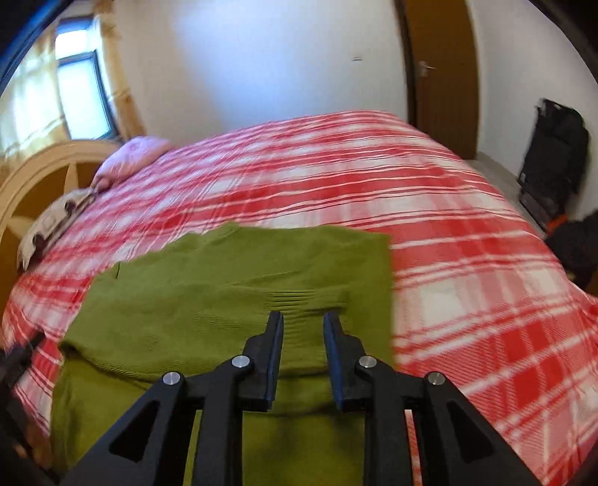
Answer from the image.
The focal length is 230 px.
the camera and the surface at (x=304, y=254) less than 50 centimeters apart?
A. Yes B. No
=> A
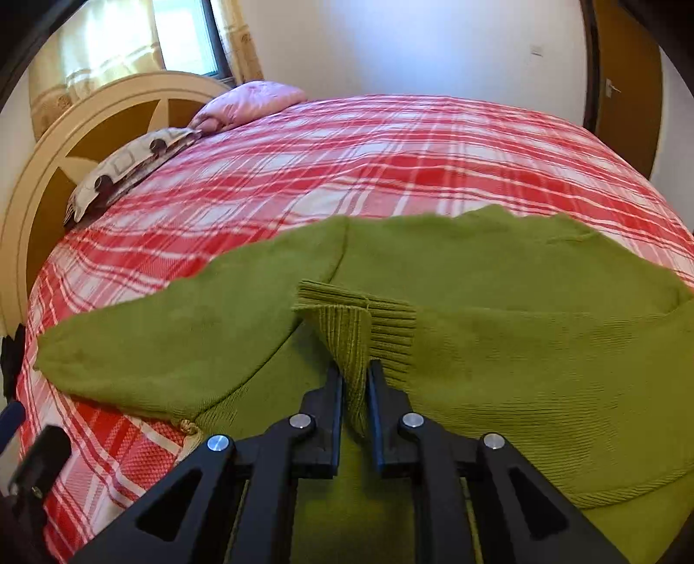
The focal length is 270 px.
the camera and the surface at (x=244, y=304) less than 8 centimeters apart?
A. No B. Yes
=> A
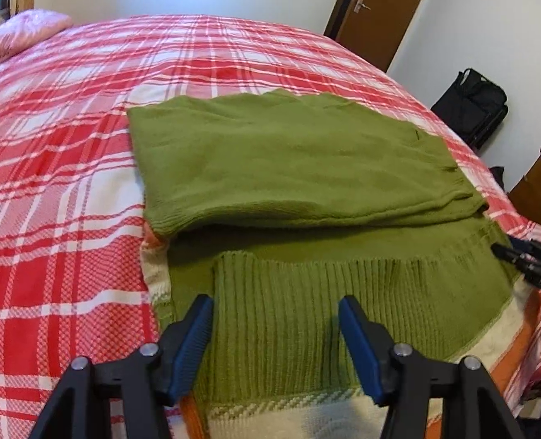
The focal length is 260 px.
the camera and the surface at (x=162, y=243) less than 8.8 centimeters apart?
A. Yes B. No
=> B
